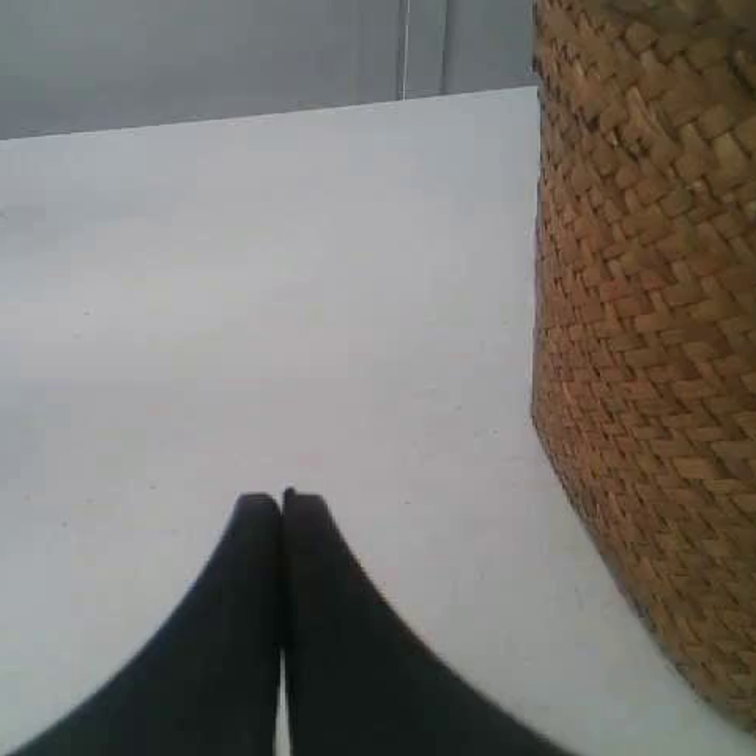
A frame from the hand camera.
What's the approach distance from the fingertips to the basket located at (655,397)?
1) 12.3 cm
2) 5.7 cm
3) 8.4 cm
Answer: 3
right of the claw: the basket located at (655,397)?
1) Yes
2) No
Answer: 1
